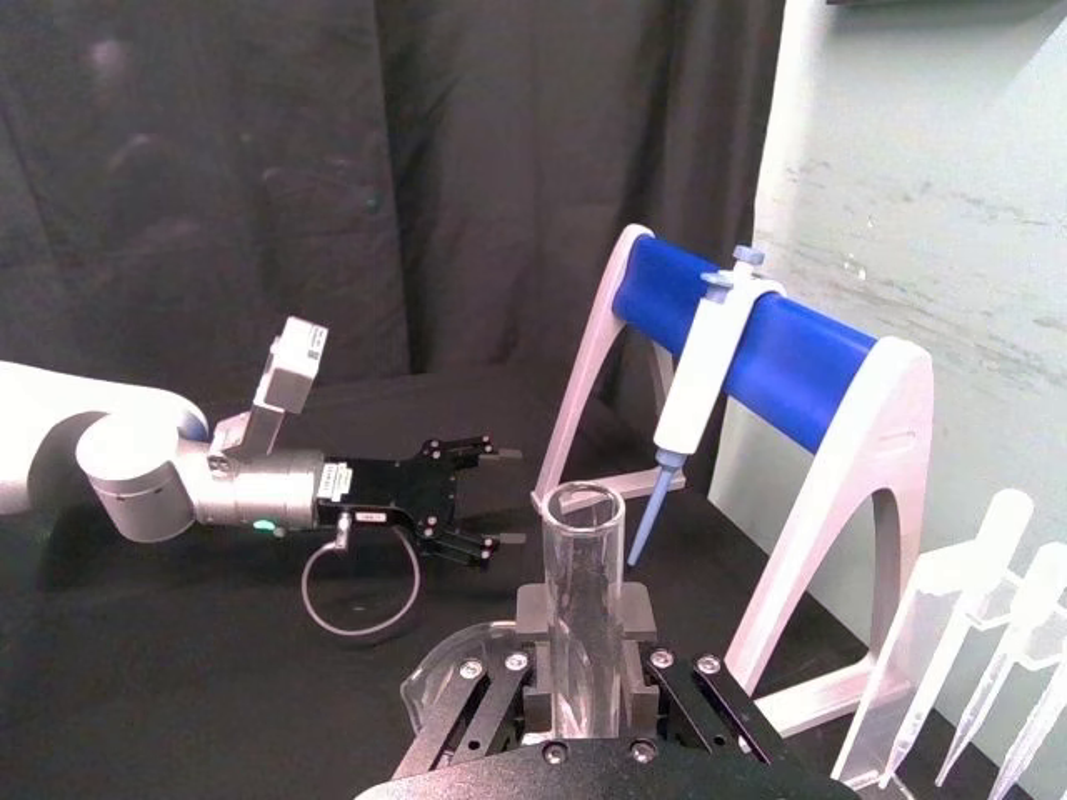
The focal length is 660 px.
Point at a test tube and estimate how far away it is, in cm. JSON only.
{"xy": [584, 515], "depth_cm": 13.9}
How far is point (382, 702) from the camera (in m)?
0.450
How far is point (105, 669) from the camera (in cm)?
46.2
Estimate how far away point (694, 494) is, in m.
0.690
